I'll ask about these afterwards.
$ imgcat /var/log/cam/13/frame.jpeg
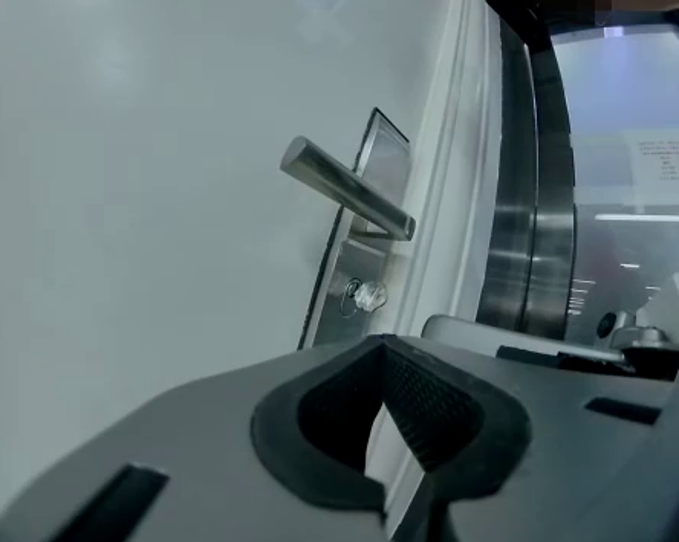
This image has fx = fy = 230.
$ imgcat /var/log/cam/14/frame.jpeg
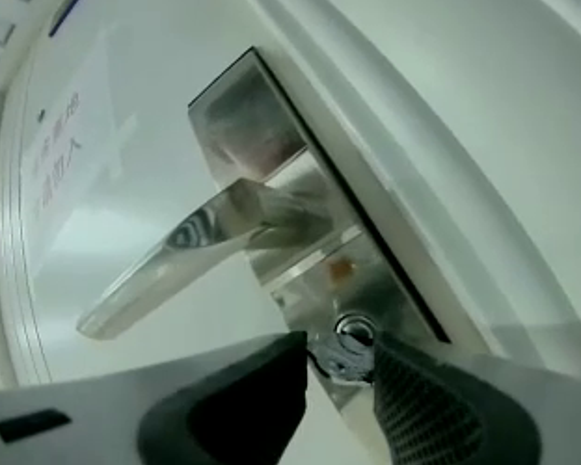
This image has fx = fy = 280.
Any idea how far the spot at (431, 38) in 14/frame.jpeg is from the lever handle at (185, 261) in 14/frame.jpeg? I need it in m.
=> About 0.136 metres apart.
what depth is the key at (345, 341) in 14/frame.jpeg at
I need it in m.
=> I'd say 0.136 metres.
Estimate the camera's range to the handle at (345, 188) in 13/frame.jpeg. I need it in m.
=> Roughly 0.136 metres from the viewpoint.
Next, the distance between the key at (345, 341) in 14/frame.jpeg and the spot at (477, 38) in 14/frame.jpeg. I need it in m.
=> roughly 0.148 metres
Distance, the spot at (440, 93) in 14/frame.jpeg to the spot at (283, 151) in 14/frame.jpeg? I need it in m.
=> I get 0.091 metres.
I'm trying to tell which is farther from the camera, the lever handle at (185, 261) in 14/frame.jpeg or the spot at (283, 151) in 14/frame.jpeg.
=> Probably the spot at (283, 151) in 14/frame.jpeg.
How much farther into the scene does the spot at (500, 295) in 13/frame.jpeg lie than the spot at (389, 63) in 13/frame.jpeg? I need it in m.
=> by 0.244 metres
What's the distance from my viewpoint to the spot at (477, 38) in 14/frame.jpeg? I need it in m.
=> The depth is 0.077 metres.
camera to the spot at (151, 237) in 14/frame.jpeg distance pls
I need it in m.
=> Somewhere near 0.224 metres.
